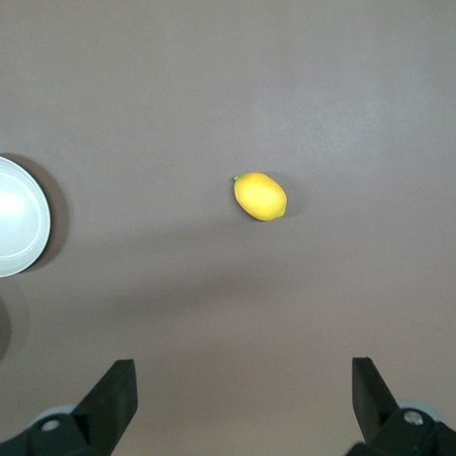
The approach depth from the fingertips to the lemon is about 387 mm.
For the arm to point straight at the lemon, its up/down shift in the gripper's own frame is 66 mm up.
